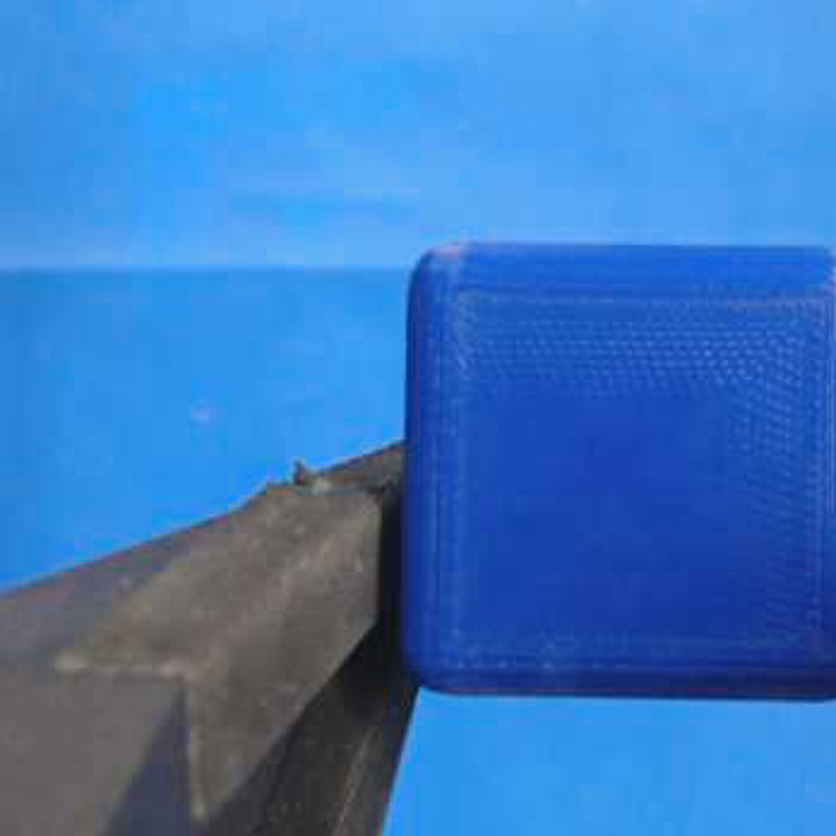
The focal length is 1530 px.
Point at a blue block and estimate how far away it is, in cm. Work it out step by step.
Pixel: (637, 515)
Edge pixels: (635, 692), (642, 248)
Span in pixels = √((642 − 635)² + (692 − 248)²) = 444 px
Physical span ≈ 4.0 cm
Depth = focal length × physical span ÷ span in pixels = 1530 × 4.0 ÷ 444 = 13.8 cm
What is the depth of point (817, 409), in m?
0.14
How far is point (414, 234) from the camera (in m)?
0.40
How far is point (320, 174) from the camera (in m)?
0.41
